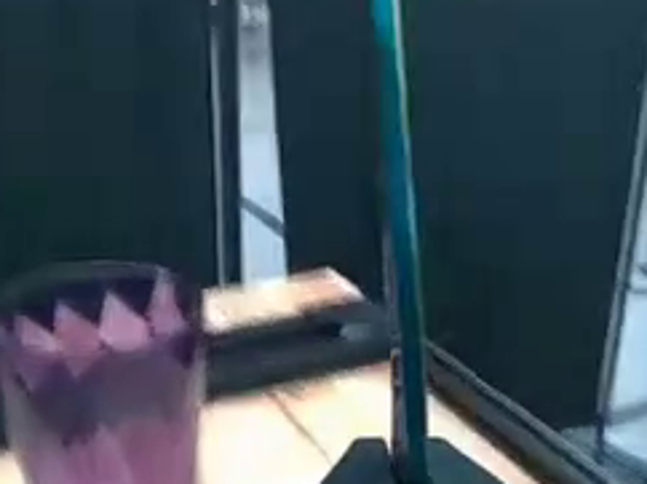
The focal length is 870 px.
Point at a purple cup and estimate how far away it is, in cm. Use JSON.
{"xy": [118, 437], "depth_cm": 34.0}
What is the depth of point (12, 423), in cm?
34.7
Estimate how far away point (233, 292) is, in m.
0.769
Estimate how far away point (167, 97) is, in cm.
130.0
